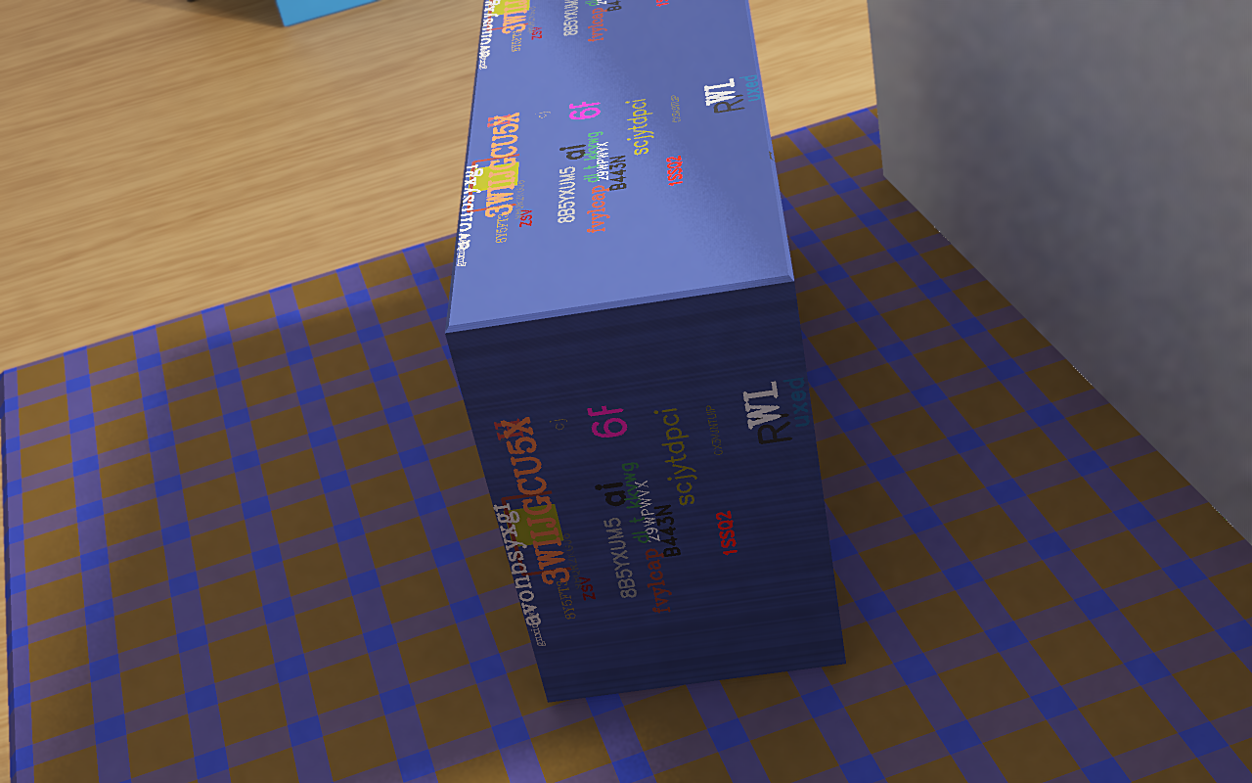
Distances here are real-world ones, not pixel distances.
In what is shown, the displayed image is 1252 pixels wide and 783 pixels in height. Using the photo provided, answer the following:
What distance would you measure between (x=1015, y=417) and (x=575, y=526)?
0.12m

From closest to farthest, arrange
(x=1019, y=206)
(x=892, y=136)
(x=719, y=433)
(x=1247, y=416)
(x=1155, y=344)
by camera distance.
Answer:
(x=719, y=433), (x=1247, y=416), (x=1155, y=344), (x=1019, y=206), (x=892, y=136)

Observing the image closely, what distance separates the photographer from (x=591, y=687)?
0.35 metres

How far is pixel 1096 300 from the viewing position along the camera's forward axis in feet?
1.27

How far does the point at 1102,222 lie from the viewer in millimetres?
371

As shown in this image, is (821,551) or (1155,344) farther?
(1155,344)

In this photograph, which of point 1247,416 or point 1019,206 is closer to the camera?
point 1247,416

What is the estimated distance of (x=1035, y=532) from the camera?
1.206 feet

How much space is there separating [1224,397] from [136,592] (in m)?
0.23

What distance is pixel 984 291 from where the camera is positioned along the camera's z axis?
0.44 m

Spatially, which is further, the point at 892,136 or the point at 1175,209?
the point at 892,136

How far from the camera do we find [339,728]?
0.36 metres

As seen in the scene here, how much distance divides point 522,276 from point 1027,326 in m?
0.16

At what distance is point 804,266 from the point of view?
0.46 metres

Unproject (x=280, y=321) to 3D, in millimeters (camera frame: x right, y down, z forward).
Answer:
(-92, -19, 481)

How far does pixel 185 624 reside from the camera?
1.278 ft

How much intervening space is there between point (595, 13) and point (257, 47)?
6.172ft

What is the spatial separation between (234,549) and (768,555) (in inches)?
5.44

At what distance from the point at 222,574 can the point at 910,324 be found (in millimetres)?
170

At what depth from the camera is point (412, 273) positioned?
489 mm

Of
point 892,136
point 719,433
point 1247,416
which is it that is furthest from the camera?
point 892,136

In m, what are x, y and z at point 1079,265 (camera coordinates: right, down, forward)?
(0.097, -0.027, 0.389)

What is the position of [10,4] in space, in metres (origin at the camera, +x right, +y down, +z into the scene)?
(-0.830, -0.521, 2.438)
